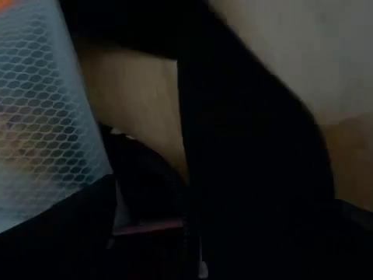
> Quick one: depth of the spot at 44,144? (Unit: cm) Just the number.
11.1
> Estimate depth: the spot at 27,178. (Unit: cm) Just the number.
11.0
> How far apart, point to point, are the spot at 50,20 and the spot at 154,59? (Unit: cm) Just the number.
5.0
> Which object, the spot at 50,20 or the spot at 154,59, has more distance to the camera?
spot at 154,59
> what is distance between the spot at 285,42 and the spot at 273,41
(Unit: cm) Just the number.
0.5
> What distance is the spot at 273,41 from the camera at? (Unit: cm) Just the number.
11.3
